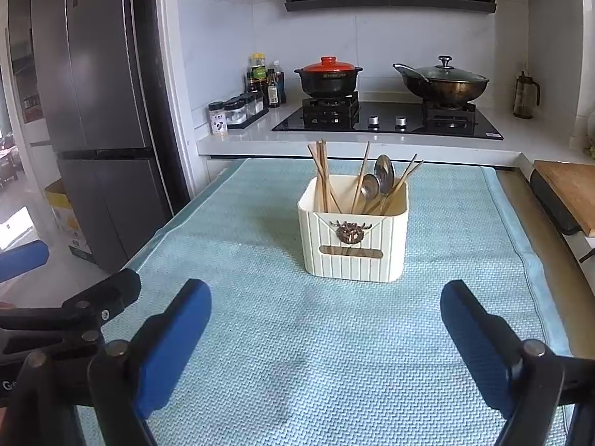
distance from camera to the wooden cutting board? (in centimeters) No need to be exact.
50 cm
need width of the red-lidded pot
(in centimeters) No need to be exact.
20 cm
Distance between the wooden cutting board at (592, 196) and the cream utensil holder at (362, 248) please
(in centimeters) No need to be exact.
52 cm
